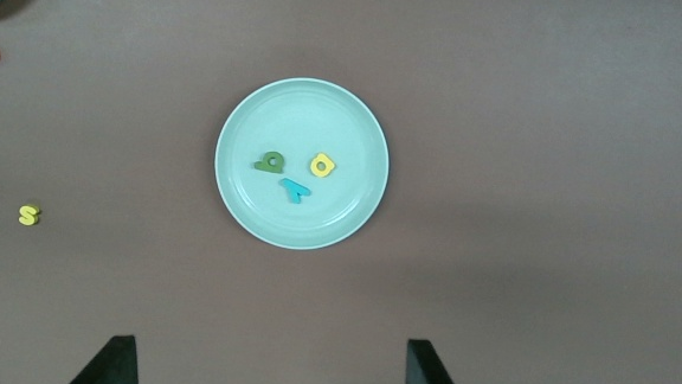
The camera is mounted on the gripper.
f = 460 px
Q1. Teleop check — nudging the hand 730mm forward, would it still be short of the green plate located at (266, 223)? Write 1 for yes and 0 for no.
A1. 0

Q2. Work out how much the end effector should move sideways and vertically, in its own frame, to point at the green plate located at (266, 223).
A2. Left by 0.033m, then down by 0.036m.

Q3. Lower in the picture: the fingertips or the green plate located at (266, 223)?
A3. The fingertips.

